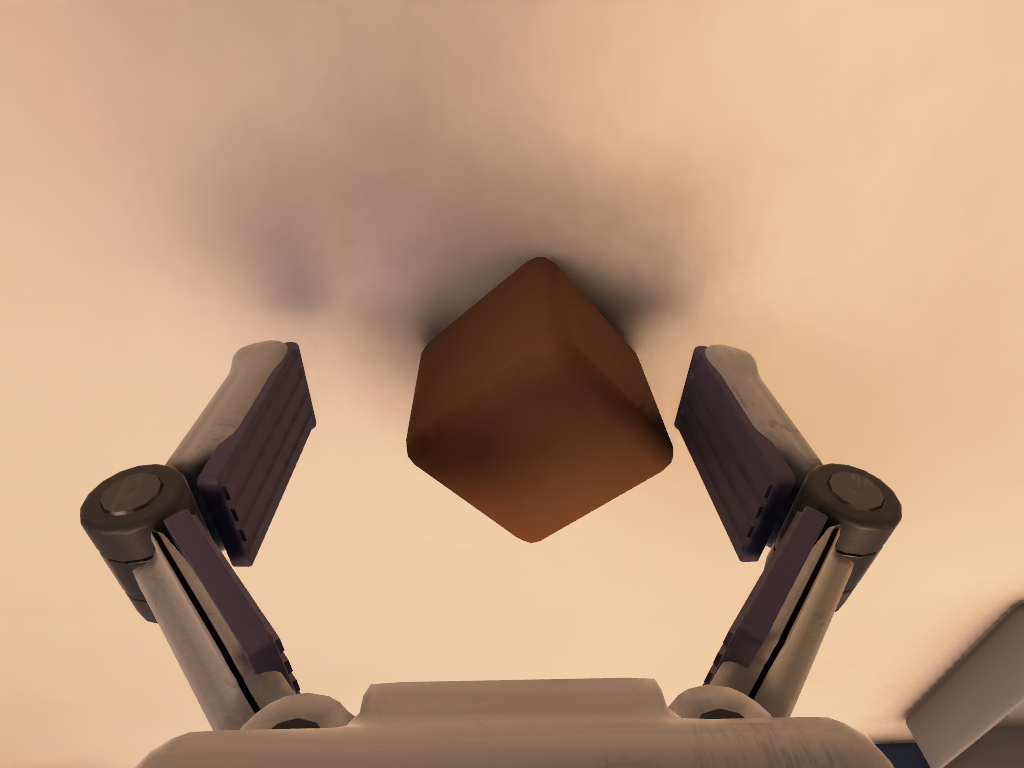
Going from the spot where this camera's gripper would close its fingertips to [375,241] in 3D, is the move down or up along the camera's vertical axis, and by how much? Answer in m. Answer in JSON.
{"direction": "up", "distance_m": 0.039}

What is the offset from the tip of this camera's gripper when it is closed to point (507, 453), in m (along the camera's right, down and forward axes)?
(0.002, 0.015, -0.008)

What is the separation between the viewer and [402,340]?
168 millimetres

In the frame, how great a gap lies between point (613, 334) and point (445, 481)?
0.062 m

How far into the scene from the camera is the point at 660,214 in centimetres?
14.8

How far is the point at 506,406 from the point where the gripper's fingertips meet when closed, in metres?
0.016

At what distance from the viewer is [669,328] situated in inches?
6.65

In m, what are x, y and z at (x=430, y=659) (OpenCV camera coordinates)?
(-0.041, 0.138, 0.279)

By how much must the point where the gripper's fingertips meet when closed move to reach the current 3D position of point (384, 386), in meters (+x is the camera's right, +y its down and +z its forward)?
(-0.038, 0.000, 0.042)

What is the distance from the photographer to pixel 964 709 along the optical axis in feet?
0.961

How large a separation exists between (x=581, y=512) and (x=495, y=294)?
6.1 centimetres

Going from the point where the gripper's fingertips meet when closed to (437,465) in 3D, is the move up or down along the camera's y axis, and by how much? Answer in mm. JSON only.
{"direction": "down", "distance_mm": 18}

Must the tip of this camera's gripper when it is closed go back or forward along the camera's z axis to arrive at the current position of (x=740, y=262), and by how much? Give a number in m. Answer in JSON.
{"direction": "forward", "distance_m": 0.020}

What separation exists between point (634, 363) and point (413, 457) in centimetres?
6.6

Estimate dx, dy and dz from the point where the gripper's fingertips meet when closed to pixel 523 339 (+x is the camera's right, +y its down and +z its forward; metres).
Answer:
(0.006, -0.010, -0.015)

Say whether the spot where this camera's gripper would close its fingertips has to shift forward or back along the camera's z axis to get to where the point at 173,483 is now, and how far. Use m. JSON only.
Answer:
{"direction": "back", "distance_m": 0.046}

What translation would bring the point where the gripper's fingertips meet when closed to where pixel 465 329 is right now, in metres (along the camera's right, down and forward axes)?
(-0.009, -0.015, 0.012)

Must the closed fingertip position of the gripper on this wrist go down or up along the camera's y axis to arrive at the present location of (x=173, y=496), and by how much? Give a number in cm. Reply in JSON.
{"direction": "down", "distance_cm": 1.7}

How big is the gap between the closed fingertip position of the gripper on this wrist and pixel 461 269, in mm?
39

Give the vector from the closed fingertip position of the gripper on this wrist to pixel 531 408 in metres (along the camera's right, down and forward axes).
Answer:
(0.007, 0.005, -0.015)
